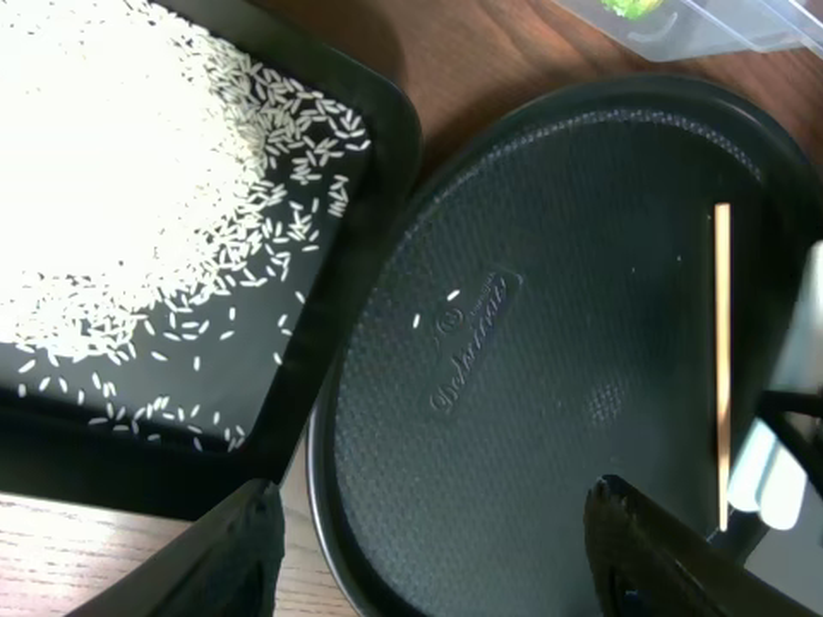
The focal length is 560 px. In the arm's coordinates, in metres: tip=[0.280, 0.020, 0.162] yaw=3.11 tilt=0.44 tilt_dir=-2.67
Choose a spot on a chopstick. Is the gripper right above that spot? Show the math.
Chopstick: at (719, 206)
Going straight down, the gripper lands at: (287, 297)
Error right in the picture ≈ 0.250 m
Error up in the picture ≈ 0.036 m
Picture right, in the arm's axes = (cos(yaw), sin(yaw)) = (cos(3.11), sin(3.11)) = (-1.000, 0.032)
Picture up, in the arm's axes = (-sin(yaw), cos(yaw)) = (-0.032, -1.000)
Move = error right × picture right + error up × picture up = 0.250 × (-1.000, 0.032) + 0.036 × (-0.032, -1.000) = (-0.251, -0.028) m
Target = tip + move = (0.280, 0.020) + (-0.251, -0.028) = (0.029, -0.008) m
Distance to move = √((-0.251)² + (-0.028)²) = 0.253 m
Lined up (within 0.02 m)? 0.253 ≥ 0.02, so no
